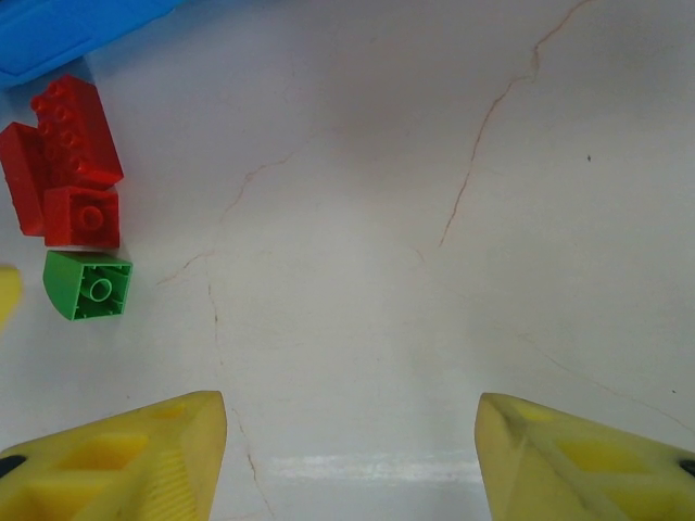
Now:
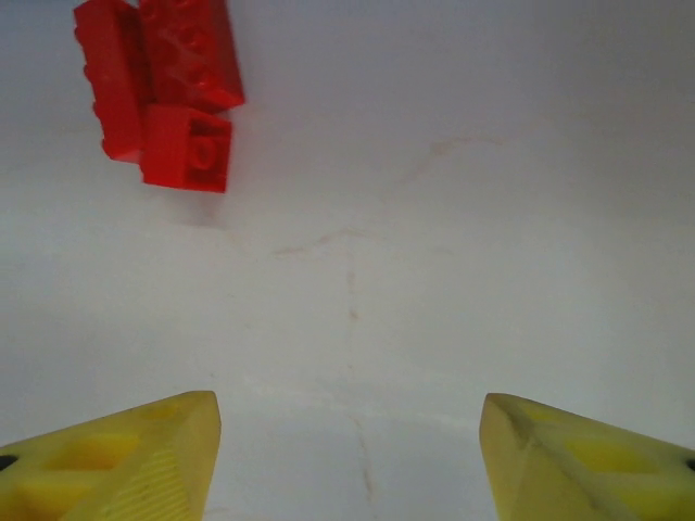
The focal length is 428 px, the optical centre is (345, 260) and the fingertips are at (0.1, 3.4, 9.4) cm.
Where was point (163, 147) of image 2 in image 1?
[56, 217]
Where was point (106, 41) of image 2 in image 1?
[15, 154]
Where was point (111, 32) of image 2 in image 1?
[17, 147]
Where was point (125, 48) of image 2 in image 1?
[28, 156]
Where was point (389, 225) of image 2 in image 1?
[228, 242]
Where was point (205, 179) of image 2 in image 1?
[95, 237]
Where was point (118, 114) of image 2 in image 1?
[26, 202]
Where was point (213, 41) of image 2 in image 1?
[87, 139]
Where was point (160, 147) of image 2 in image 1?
[53, 218]
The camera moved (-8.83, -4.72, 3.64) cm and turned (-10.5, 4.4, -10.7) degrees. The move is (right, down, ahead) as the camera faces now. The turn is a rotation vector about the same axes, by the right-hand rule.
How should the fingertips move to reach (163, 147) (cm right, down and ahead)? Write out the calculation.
Same point in image 1: (56, 217)
Lens distortion: small
Corrected for the turn = (56, 217) rotated by (10.5, -4.4, 10.7) degrees = (12, 67)
Disparity in x = 12 − 163 = -151 px
Pixels from centre = 12 − 345 = -333 px
Depth = (focal length × move right − pixels from centre × move ahead) ÷ disparity = (428 × (-8.83) − (-333) × 3.64) ÷ (-151) = (-3779.24 − (-1212.12)) ÷ (-151) = -2567.12 ÷ (-151) = 17.0 cm
Right of the camera = (x − centre x) × depth ÷ focal length = (163 − 345) × 17.0 ÷ 428 = -7.2 cm
Down from the camera = (y − centre y) × depth ÷ focal length = (147 − 260) × 17.0 ÷ 428 = -4.5 cm
From the fingertips = (right, down, depth) − fingertips = (-7.2, -4.5, 17.0) − (0.1, 3.4, 9.4) = (-7.3, -7.9, 7.6) cm
Between the fingers? no
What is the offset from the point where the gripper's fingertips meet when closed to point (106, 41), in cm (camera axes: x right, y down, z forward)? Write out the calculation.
Same point in image 1: (15, 154)
Lens distortion: small
Corrected for the turn = (15, 154) rotated by (10.5, -4.4, 10.7) degrees = (-34, -19)
Disparity in x = -34 − 106 = -140 px
Pixels from centre = -34 − 345 = -379 px
Depth = (focal length × move right − pixels from centre × move ahead) ÷ disparity = (428 × (-8.83) − (-379) × 3.64) ÷ (-140) = (-3779.24 − (-1379.56)) ÷ (-140) = -2399.68 ÷ (-140) = 17.1 cm
Right of the camera ≈ -9.7 cm
Down from the camera ≈ -8.9 cm
From the fingertips = (right, down, depth) − fingertips = (-9.7, -8.9, 17.1) − (0.1, 3.4, 9.4) = (-9.8, -12.3, 7.7) cm
Between the fingers? no
